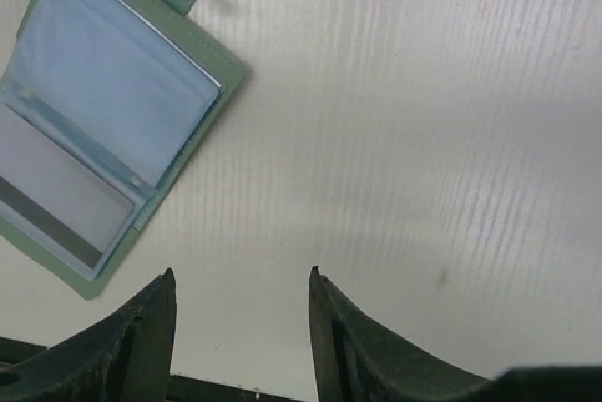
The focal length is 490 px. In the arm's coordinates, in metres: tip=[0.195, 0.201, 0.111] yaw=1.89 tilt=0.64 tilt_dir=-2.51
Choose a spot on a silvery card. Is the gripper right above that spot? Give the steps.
Silvery card: pixel (46, 187)
Where the gripper would land: (293, 211)
Offset right in the image ≈ -0.134 m
Offset up in the image ≈ 0.008 m
Image right, in the arm's axes = (cos(yaw), sin(yaw)) = (cos(1.89), sin(1.89)) = (-0.314, 0.949)
Image up, in the arm's axes = (-sin(yaw), cos(yaw)) = (-0.949, -0.314)
Move = offset right × image right + offset up × image up = -0.134 × (-0.314, 0.949) + 0.008 × (-0.949, -0.314) = (0.034, -0.130) m
Goal = tip + move = (0.195, 0.201) + (0.034, -0.130) = (0.229, 0.071) m
Distance to move = √(0.034² + (-0.130)²) = 0.134 m
Lined up (within 0.02 m)? 0.134 ≥ 0.02, so no
